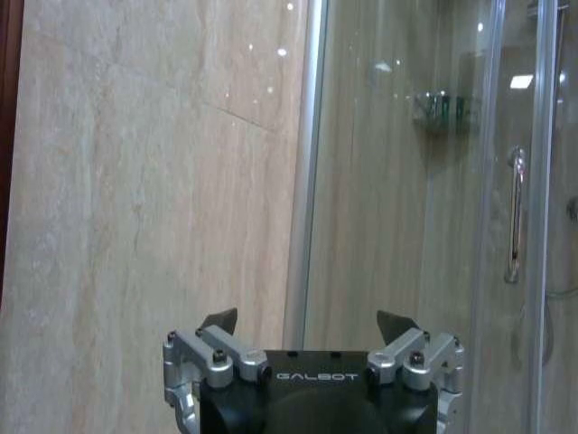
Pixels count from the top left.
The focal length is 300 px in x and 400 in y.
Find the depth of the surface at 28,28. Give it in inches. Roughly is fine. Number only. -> 14
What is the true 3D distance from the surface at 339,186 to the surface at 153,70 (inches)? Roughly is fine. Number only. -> 18
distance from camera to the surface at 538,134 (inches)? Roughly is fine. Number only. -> 17
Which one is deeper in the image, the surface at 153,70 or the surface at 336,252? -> surface at 336,252
